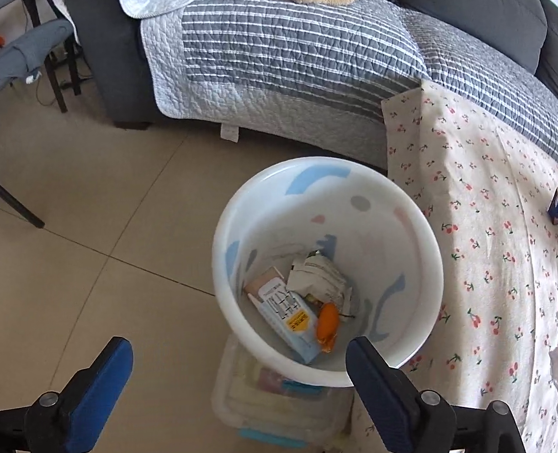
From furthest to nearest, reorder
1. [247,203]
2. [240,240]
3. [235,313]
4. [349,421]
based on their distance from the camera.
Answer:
[349,421], [240,240], [247,203], [235,313]

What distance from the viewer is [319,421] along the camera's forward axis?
0.28 metres

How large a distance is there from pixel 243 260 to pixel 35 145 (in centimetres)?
98.6

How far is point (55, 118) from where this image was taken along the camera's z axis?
0.79 metres

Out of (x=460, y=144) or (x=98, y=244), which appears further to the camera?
(x=98, y=244)

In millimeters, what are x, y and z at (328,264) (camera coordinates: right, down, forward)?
(67, 49, 369)

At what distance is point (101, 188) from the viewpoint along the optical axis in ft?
1.99

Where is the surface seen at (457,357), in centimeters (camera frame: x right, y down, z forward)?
(13.7, 9.0, 16.1)

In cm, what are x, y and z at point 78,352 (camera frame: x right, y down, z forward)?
(-38.0, 23.5, 39.6)

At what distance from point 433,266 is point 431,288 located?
0.064ft

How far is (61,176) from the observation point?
623mm

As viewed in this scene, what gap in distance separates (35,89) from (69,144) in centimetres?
86.8

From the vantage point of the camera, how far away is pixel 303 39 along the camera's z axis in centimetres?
40.5

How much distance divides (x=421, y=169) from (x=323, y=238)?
0.15 metres

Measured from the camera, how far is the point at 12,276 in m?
0.45

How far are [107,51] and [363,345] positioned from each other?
2.455 feet

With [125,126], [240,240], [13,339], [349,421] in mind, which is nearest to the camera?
[240,240]

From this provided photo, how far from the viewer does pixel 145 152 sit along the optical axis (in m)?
0.68

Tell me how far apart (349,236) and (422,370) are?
0.17m

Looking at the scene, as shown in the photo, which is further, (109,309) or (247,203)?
(109,309)

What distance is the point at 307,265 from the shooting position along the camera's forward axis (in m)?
0.35

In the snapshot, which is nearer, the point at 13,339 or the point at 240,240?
the point at 240,240

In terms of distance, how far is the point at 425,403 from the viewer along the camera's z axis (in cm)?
6.1
